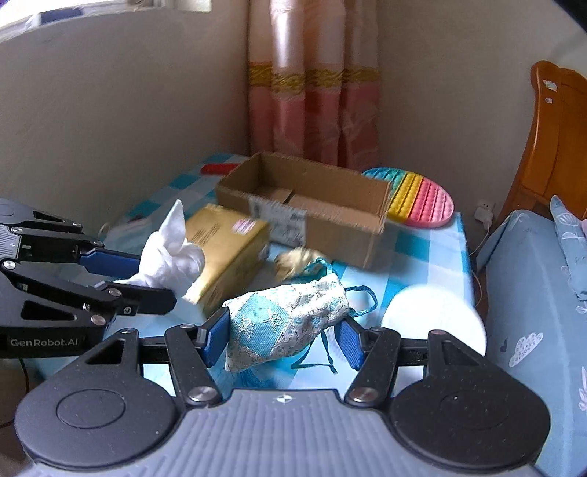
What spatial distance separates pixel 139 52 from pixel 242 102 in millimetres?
358

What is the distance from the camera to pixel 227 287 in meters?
0.270

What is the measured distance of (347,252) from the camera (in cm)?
33.0

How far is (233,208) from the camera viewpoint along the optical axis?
1.186 feet

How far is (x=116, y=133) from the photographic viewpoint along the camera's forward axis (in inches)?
14.26

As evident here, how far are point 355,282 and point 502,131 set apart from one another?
41.07 inches

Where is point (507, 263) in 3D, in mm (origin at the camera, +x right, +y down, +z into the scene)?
(775, 38, 711)

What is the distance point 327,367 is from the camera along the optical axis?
0.245 meters

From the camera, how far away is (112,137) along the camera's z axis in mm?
358

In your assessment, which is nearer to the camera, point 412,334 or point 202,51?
point 412,334

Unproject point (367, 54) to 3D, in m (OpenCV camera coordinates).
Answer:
(0.284, -0.670, 0.721)

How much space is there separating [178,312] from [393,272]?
26.8 centimetres

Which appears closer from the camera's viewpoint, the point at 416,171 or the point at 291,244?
the point at 291,244

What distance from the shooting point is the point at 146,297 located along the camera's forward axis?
0.145 meters

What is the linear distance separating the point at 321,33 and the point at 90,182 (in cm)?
57.4

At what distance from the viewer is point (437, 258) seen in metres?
0.362

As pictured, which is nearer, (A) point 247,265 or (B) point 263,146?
(A) point 247,265

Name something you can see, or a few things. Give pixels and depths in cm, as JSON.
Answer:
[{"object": "blue patterned drawstring pouch", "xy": [285, 319], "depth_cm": 12.6}, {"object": "rainbow pop-it mat", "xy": [418, 200], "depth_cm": 46.0}]
